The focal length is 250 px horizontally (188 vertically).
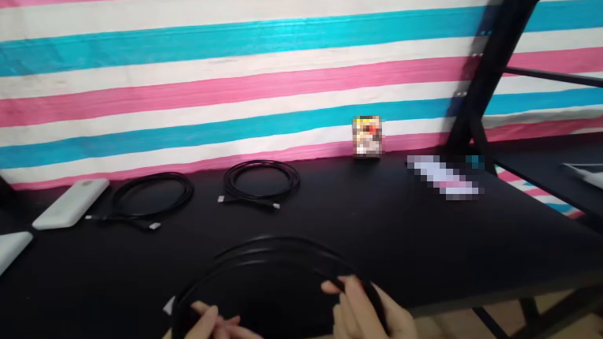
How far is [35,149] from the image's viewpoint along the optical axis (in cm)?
47.3

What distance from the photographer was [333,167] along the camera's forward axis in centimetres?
65.4

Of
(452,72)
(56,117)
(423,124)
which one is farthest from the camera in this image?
(423,124)

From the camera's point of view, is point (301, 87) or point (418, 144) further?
point (418, 144)

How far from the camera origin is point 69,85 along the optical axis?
15.38 inches

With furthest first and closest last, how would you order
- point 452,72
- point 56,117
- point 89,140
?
1. point 452,72
2. point 89,140
3. point 56,117

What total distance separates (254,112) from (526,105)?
69.0 centimetres

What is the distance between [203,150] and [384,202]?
0.44 metres

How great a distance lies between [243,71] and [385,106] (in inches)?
14.69

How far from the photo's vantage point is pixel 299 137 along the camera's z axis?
0.62m

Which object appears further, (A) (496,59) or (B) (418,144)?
(B) (418,144)

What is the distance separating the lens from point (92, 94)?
41.3 centimetres

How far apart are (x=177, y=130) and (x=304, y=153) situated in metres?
0.32

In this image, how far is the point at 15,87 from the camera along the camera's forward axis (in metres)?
0.37

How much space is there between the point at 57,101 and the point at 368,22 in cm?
63.9

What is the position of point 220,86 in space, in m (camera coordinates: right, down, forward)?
(-0.165, -0.222, 0.456)

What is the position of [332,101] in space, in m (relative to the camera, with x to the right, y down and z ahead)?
(0.074, -0.211, 0.562)

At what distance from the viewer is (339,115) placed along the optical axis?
23.96 inches

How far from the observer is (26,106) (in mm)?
404

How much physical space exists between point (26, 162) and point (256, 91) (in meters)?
0.55

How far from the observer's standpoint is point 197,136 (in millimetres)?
554

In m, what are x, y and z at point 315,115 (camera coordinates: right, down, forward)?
(0.035, -0.177, 0.591)

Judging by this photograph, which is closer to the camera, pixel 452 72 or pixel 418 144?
pixel 452 72
